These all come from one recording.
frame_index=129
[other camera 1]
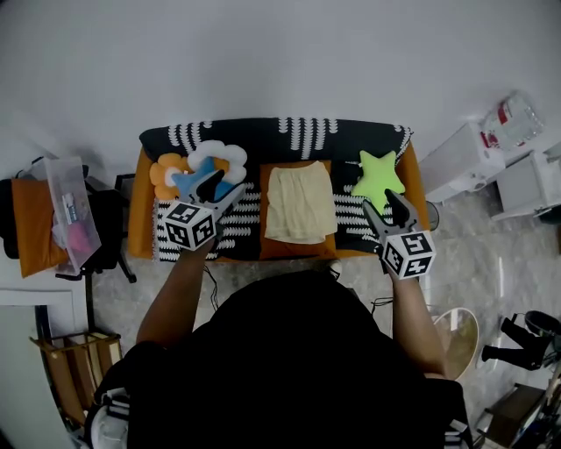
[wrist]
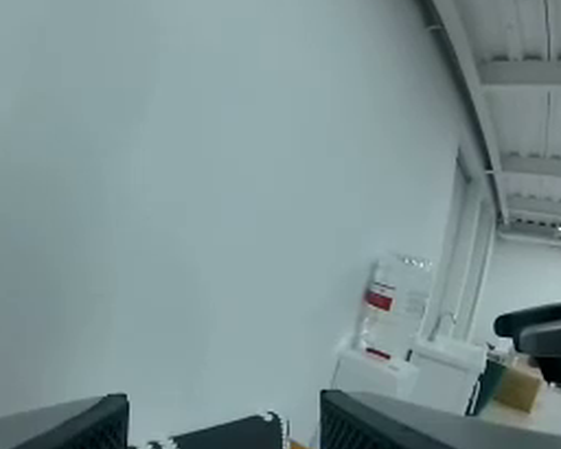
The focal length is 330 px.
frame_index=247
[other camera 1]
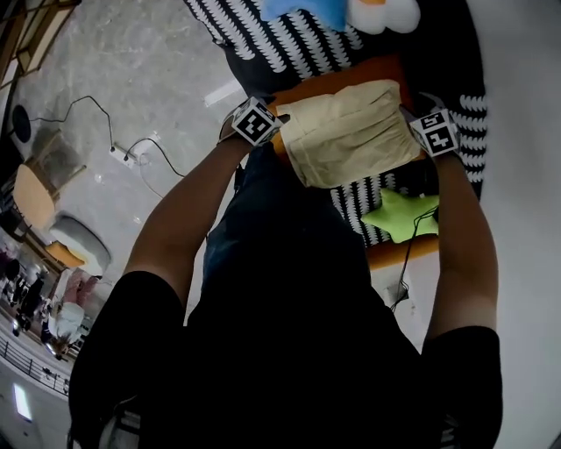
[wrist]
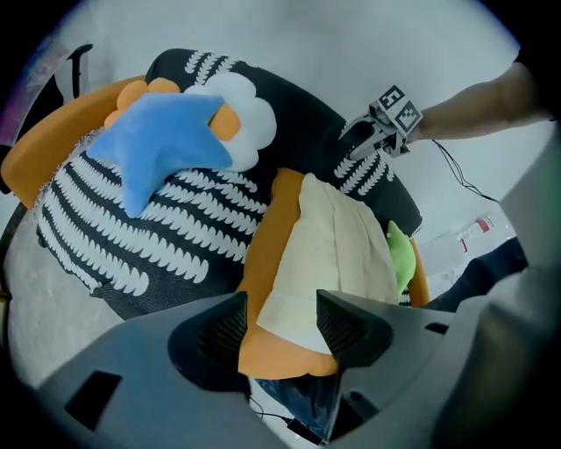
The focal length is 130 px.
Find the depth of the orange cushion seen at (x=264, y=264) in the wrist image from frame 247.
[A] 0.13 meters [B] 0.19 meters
B
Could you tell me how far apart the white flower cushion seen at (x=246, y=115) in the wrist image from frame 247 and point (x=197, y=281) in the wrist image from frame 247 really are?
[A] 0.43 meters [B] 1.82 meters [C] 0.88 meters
A
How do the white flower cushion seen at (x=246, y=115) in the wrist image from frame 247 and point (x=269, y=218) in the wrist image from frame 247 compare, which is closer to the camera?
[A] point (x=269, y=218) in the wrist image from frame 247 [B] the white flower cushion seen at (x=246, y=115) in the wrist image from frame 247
A
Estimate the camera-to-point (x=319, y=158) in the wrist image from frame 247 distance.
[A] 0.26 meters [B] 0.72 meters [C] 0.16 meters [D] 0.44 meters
D
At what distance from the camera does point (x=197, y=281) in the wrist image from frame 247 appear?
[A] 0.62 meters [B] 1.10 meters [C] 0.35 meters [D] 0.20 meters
D
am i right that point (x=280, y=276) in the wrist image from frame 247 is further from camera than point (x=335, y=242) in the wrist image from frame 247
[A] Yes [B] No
B
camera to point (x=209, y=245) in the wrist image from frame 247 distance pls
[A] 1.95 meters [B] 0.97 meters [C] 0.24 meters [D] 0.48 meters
C
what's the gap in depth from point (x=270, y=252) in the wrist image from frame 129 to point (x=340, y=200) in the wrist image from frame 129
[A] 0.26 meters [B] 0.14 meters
A
